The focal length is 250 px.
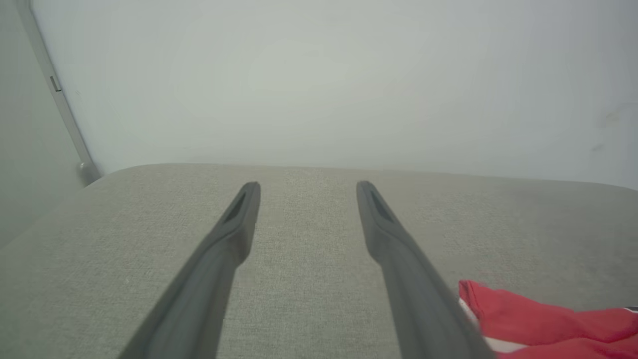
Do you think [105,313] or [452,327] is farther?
[105,313]

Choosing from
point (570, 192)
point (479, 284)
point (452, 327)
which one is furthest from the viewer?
point (570, 192)

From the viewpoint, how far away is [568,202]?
384 millimetres

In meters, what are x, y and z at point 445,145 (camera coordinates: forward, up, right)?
(0.632, 0.066, 0.333)

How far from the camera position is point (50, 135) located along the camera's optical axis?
1.912ft

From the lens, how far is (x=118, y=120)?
2.086ft

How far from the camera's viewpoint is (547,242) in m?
0.30

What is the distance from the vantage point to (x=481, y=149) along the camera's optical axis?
63.6 cm

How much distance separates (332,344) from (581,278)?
28.0cm

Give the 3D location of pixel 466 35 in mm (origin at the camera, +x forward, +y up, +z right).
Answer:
(507, 287, 316)

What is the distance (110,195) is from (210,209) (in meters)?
0.17

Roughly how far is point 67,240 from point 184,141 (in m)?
0.42

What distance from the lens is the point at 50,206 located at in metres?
0.59

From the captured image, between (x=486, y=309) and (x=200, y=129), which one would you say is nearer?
(x=486, y=309)

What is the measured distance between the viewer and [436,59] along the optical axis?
53.1cm

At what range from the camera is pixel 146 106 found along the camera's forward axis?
24.09 inches

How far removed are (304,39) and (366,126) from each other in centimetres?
24.5

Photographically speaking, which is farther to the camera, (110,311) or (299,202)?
(299,202)

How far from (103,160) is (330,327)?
834 millimetres

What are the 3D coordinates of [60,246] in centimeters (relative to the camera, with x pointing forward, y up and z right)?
(26.6, -8.7, -29.5)

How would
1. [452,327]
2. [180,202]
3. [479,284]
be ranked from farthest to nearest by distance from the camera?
1. [180,202]
2. [479,284]
3. [452,327]

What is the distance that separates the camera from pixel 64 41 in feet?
1.76

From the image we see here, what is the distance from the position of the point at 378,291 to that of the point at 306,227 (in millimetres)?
111
